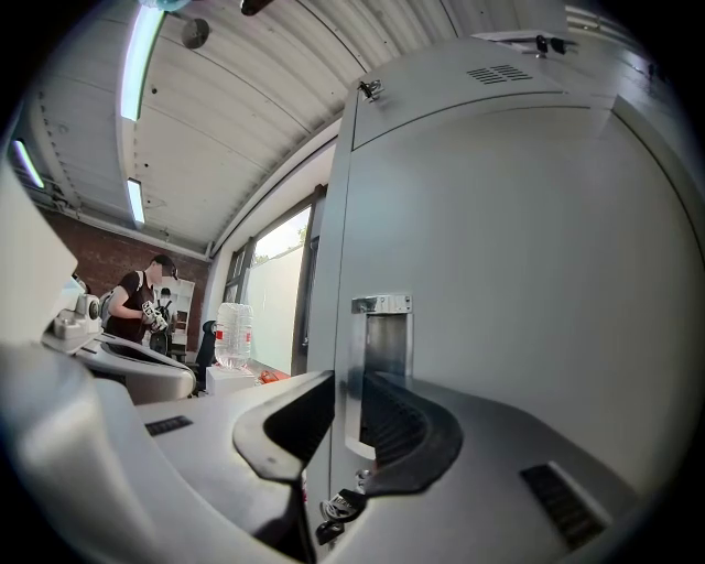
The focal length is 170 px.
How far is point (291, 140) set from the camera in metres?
1.263

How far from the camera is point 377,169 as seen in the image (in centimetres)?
13.3

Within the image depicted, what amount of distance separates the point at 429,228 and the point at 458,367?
87mm

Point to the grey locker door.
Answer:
(518, 275)

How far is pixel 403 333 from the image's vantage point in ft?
0.325

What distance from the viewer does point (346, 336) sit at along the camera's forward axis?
0.376 feet

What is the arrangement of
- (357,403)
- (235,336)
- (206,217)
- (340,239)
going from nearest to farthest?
(357,403), (340,239), (235,336), (206,217)

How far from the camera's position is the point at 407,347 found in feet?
0.316

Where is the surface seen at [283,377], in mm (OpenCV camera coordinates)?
(-621, 816, 1340)

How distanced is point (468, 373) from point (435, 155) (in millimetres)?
159

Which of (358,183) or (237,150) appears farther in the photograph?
(237,150)

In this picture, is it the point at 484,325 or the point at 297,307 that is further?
the point at 297,307

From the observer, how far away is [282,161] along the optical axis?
55.46 inches

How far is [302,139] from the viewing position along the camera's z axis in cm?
126.2

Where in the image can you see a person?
[134, 304]

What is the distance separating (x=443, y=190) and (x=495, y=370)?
12.0cm

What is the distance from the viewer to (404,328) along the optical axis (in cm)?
9.9

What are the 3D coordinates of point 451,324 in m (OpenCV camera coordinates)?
(0.056, 0.021, 0.086)

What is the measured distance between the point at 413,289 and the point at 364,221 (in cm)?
6.7
